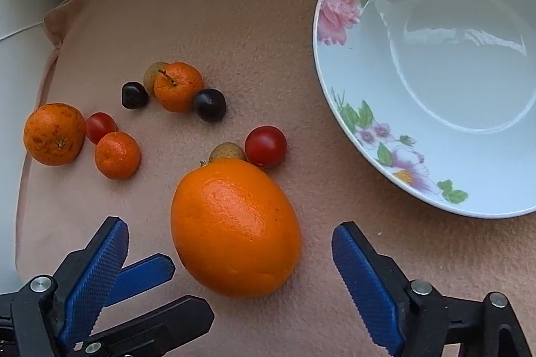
Please determine how far apart the floral plate @ (460, 52) and the orange @ (234, 226) are. (Unit: m) Leave out the unit. -> 0.154
Do you know how wide the orange @ (234, 226) is? (Unit: m) Leave out the unit. -> 0.061
Depth to the orange @ (234, 226), please. (Unit: m) Leave out the unit. -> 0.130
